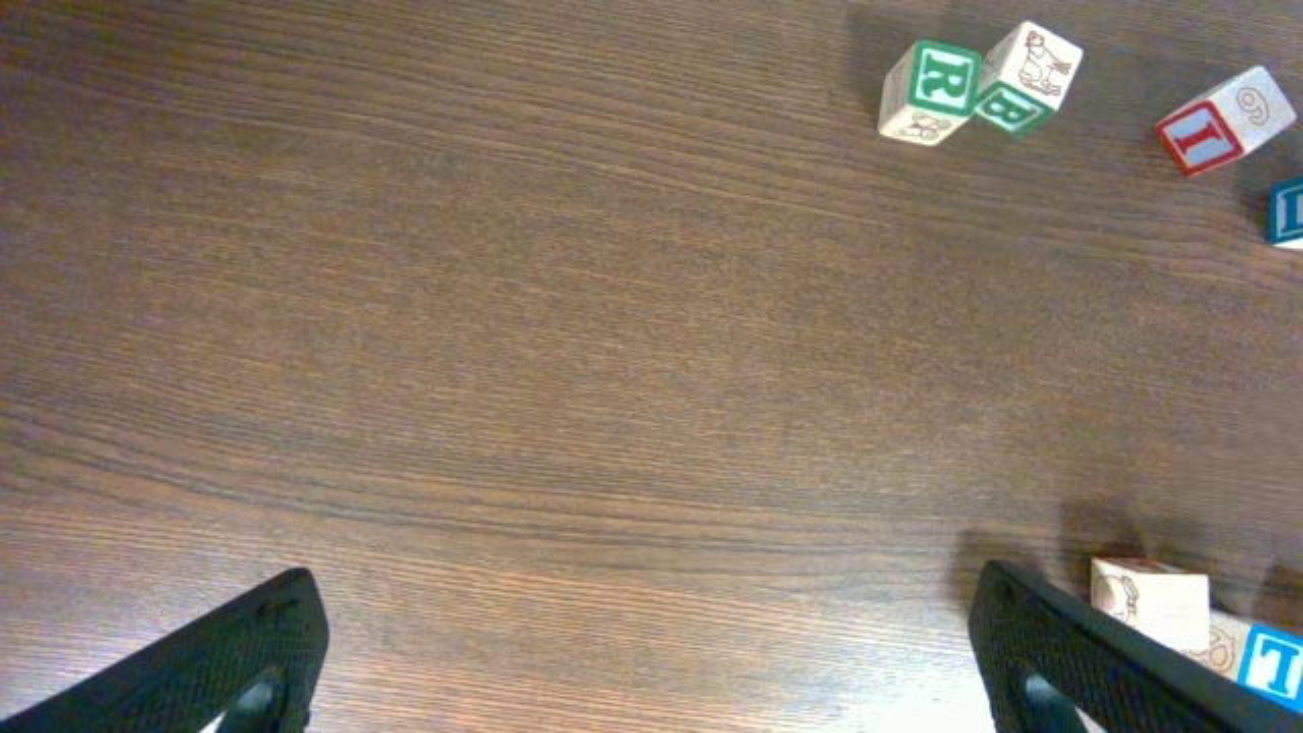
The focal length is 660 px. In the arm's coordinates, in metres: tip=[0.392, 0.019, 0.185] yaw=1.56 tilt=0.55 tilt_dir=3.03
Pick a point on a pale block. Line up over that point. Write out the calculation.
Pale block: pixel (1147, 591)
Where the gripper would land: (621, 486)
Error right in the picture ≈ 0.217 m
Error up in the picture ≈ -0.041 m
Picture right, in the arm's axes = (cos(yaw), sin(yaw)) = (cos(1.56), sin(1.56)) = (0.011, 1.000)
Picture up, in the arm's axes = (-sin(yaw), cos(yaw)) = (-1.000, 0.011)
Move = error right × picture right + error up × picture up = 0.217 × (0.011, 1.000) + (-0.041) × (-1.000, 0.011) = (0.043, 0.217) m
New position = tip + move = (0.392, 0.019) + (0.043, 0.217) = (0.435, 0.236) m
Length of the move = √(0.043² + 0.217²) = 0.221 m
Already lined up (within 0.02 m)? 0.221 ≥ 0.02, so no
